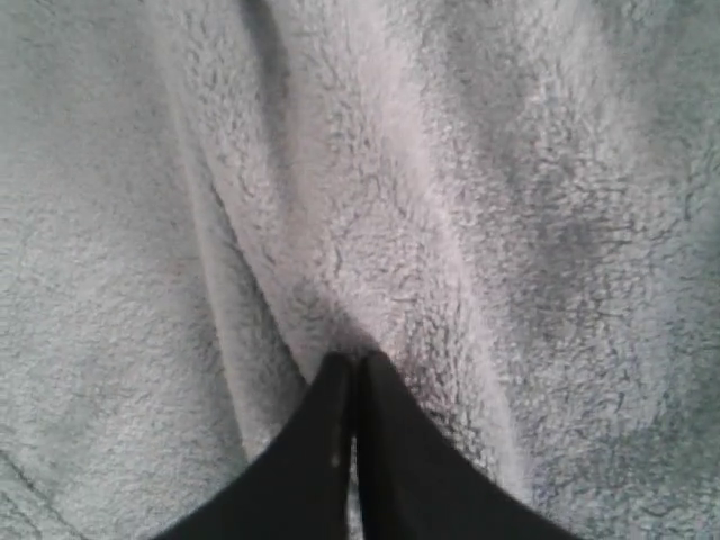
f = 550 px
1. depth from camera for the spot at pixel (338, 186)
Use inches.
4.7 inches.
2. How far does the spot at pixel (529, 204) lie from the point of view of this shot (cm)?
12.1 centimetres.
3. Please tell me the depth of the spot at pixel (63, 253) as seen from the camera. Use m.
0.147 metres.
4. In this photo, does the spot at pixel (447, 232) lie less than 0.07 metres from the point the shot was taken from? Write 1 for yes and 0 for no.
0
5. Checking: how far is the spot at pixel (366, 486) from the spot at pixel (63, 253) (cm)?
10.1 centimetres.
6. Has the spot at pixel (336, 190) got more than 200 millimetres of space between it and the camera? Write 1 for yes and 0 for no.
0
